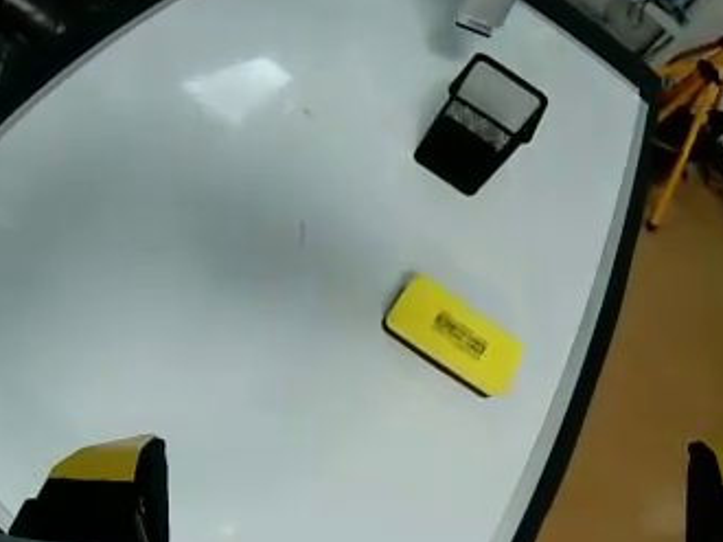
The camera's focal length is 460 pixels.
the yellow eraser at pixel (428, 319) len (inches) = 4.3
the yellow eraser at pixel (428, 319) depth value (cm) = 34.5
